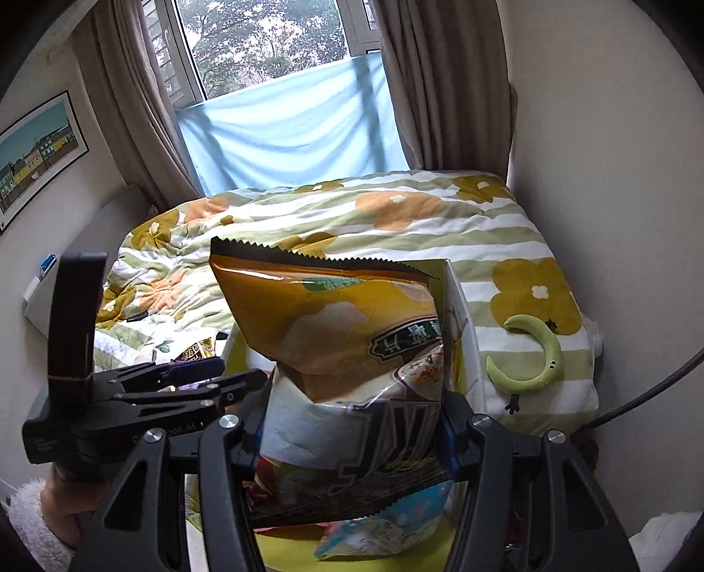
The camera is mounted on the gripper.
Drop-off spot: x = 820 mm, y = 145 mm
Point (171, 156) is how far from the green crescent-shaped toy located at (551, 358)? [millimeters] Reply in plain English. It comes to 1826mm.
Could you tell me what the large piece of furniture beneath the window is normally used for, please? Sleeping or resting
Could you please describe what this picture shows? A black gripper holds a snack bag above a yellow-green box in a bedroom, with a flower-patterned bed and a window behind it.
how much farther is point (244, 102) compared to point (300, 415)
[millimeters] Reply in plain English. About 998mm.
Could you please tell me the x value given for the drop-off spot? The x value given for the drop-off spot is 820 mm.
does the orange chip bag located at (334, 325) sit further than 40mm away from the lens yes
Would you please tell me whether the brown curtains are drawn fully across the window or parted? The brown curtains are parted.
